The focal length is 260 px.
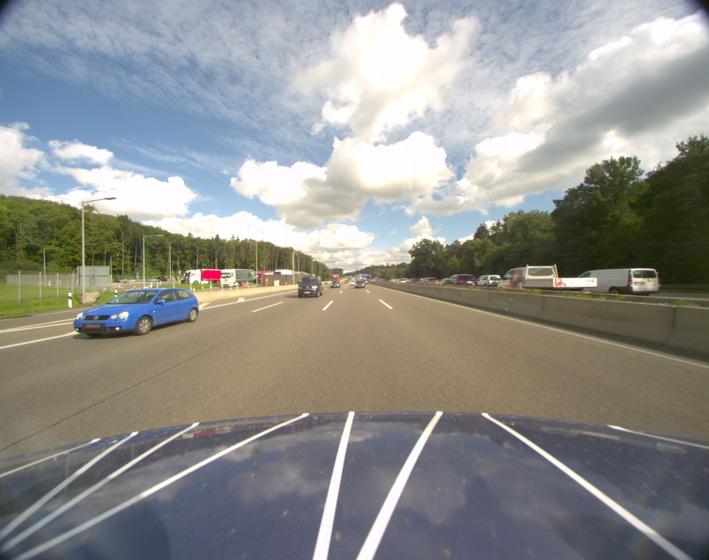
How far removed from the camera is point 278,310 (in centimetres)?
1470

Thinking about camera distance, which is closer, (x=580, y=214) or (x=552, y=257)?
(x=580, y=214)

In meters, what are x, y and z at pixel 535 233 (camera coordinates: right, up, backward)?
(37.40, 9.49, -54.17)

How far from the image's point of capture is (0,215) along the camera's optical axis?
74.2 metres

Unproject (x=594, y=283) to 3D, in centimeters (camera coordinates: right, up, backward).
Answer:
(1093, -18, -1196)

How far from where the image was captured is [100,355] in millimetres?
6211

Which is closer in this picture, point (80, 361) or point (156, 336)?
point (80, 361)

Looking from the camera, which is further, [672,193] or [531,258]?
[531,258]

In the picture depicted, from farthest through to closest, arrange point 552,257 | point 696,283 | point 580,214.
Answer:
1. point 552,257
2. point 580,214
3. point 696,283

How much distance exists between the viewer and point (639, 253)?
31.9 meters

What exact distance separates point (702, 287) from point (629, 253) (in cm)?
1269

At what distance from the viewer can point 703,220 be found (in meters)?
30.1

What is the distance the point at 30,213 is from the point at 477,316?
127m

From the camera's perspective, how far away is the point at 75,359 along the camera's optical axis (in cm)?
600

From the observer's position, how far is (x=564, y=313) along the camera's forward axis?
7880mm

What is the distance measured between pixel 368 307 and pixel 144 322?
403 inches

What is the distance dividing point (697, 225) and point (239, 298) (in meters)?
48.7

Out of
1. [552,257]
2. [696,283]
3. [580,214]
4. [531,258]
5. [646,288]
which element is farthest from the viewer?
[531,258]

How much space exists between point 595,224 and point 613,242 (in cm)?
901

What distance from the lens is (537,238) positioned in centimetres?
5410

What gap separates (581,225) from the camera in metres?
40.7

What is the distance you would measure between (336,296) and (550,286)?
17.0 m

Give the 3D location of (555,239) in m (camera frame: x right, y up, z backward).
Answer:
(34.84, 6.91, -45.66)
